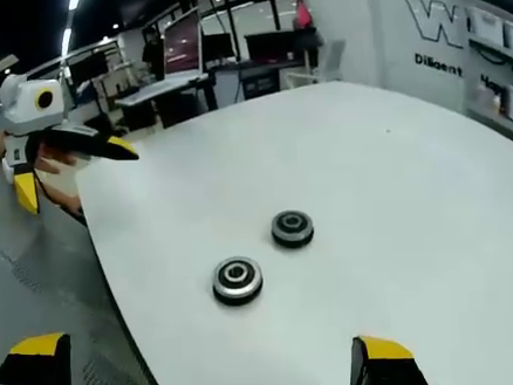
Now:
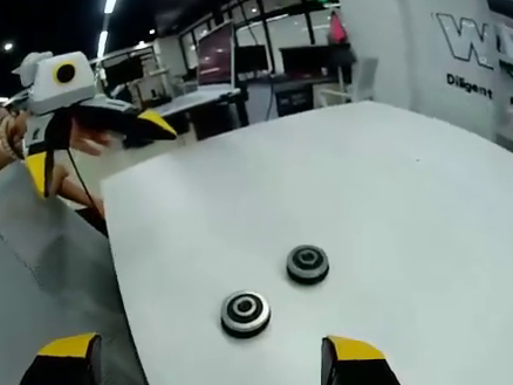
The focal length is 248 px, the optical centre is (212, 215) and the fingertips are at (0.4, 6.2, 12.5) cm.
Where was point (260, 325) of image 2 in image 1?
[253, 290]
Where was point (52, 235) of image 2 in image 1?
[29, 226]
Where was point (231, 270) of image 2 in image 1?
[214, 241]
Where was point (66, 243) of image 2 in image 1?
[44, 233]
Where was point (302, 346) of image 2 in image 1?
[296, 312]
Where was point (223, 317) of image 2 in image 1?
[214, 285]
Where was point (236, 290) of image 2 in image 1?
[225, 258]
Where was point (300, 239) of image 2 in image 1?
[282, 205]
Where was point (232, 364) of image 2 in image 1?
[227, 333]
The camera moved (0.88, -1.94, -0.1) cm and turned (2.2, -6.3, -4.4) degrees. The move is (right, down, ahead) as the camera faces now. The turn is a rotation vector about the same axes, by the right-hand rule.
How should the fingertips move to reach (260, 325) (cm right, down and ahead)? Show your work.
In image 1: (253, 290)
Lens distortion: too large to triangulate
Depth ≈ 18.6 cm
Right of the camera ≈ 4.0 cm
Down from the camera ≈ 9.0 cm
Offset = (right, down, depth) - fingertips = (4.0, 9.0, 18.6) - (0.4, 6.2, 12.5) = (3.6, 2.8, 6.1) cm
Between the fingers? no
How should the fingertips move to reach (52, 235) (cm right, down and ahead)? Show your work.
In image 1: (29, 226)
Lens distortion: too large to triangulate
Depth ≈ 26.9 cm
Right of the camera ≈ -20.4 cm
Down from the camera ≈ 2.6 cm
Offset = (right, down, depth) - fingertips = (-20.4, 2.6, 26.9) - (0.4, 6.2, 12.5) = (-20.8, -3.6, 14.4) cm
Between the fingers? no
